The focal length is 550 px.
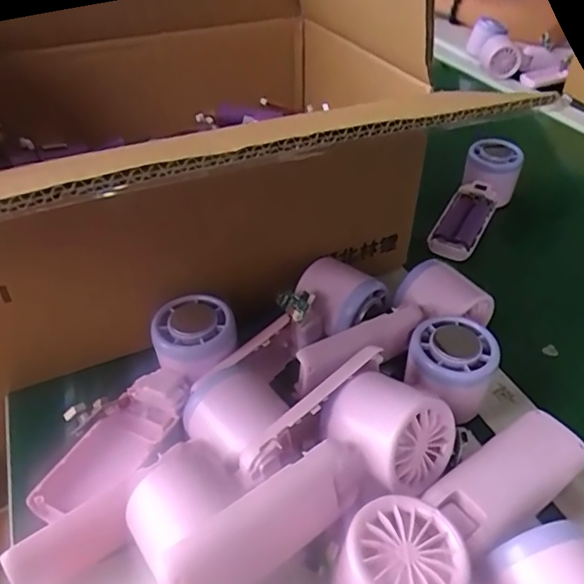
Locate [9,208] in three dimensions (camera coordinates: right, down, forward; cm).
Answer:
(-10.7, -3.2, 21.0)

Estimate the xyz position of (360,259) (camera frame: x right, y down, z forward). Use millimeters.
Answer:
(58, -28, 471)

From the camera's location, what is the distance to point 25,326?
35.8cm

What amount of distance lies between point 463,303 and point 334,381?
5.29 inches

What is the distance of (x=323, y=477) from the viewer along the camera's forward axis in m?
0.265

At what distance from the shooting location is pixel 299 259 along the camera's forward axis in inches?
16.72

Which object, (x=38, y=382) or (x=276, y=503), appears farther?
(x=38, y=382)

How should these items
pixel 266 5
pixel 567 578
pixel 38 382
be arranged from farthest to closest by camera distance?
pixel 266 5, pixel 38 382, pixel 567 578

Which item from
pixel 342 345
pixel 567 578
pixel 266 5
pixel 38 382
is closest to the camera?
pixel 567 578

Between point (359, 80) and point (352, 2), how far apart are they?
3.77 inches

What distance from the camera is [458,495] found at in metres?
0.284

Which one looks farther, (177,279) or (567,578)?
(177,279)

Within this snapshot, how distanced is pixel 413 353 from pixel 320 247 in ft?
0.381

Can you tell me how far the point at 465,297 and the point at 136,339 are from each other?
0.241 metres

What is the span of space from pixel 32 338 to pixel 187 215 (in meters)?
0.163

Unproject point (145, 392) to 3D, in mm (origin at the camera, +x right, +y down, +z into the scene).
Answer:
(-93, 64, 353)

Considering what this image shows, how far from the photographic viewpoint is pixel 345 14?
61.1 cm

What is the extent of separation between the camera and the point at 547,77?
2.940 ft

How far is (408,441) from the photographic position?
284 mm

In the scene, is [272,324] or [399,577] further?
[272,324]

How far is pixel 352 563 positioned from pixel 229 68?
1.925 feet

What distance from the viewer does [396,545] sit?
9.81 inches

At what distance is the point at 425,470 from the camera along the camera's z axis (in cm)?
29.4
